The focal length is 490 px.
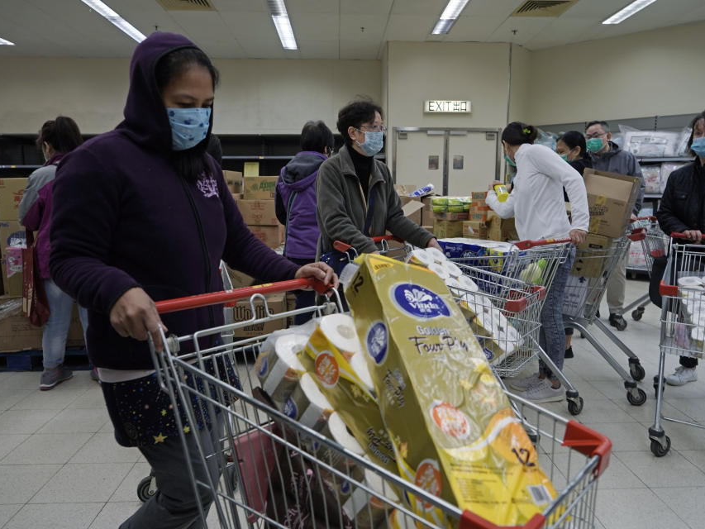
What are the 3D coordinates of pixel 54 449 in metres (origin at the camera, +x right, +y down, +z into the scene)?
(-1.57, 0.97, 2.62)

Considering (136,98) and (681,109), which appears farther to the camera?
(681,109)

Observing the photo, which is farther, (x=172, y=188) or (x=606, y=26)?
(x=606, y=26)

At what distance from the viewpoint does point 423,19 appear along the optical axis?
7.33 metres

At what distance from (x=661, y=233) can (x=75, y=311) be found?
4.76 m

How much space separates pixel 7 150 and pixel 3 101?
922mm

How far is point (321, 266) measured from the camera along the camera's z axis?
1294 millimetres

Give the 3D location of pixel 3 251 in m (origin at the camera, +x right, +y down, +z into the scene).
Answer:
(-2.68, -0.10, 3.84)

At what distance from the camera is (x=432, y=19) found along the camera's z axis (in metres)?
7.34

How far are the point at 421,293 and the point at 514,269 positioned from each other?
156 cm

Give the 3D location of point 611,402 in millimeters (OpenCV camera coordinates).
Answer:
(1655, 885, 3077)

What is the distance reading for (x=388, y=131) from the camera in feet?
28.5

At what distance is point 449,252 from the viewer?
8.45 ft

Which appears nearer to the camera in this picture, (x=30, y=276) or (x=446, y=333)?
(x=446, y=333)

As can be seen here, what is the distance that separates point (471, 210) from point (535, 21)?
511cm

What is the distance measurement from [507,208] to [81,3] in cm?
671

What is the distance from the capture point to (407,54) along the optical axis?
8459 mm

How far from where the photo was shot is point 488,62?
8572 millimetres

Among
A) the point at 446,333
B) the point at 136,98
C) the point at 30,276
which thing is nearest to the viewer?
the point at 446,333

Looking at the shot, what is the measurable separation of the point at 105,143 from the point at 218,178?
1.08 feet

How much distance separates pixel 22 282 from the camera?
362cm

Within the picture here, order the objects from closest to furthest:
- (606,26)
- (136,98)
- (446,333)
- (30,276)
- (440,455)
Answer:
1. (440,455)
2. (446,333)
3. (136,98)
4. (30,276)
5. (606,26)

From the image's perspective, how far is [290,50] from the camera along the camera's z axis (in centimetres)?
896
